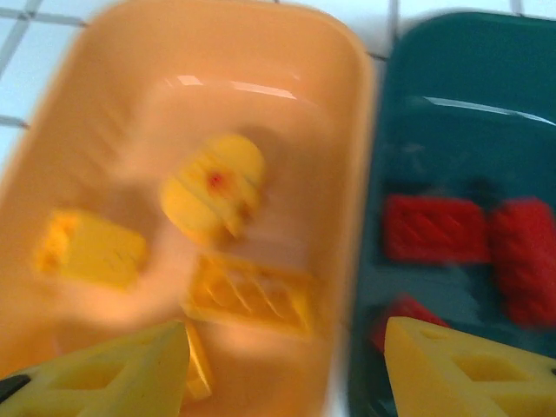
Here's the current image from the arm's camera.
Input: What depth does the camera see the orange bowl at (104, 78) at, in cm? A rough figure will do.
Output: 20
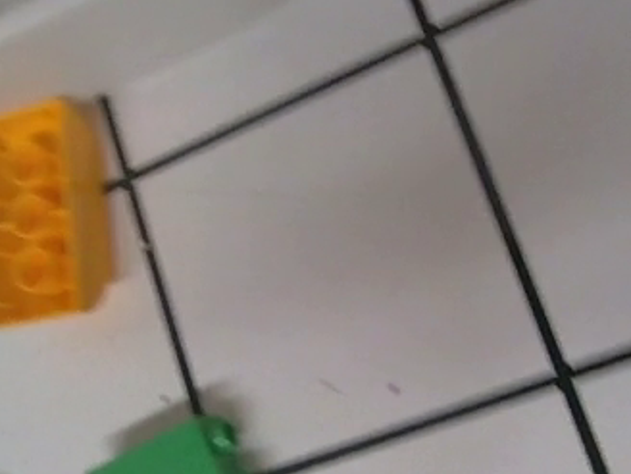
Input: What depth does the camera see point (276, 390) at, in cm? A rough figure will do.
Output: 21
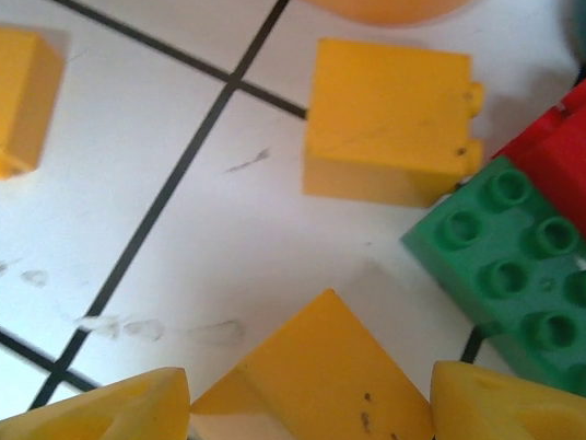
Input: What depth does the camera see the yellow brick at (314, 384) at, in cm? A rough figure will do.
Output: 8
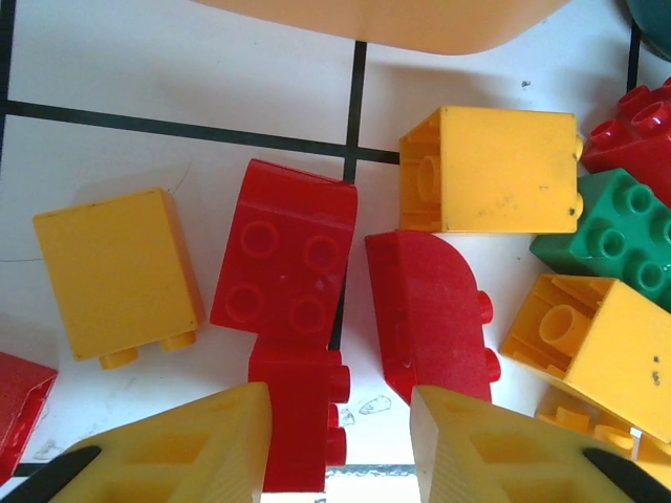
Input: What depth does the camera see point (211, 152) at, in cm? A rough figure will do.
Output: 12
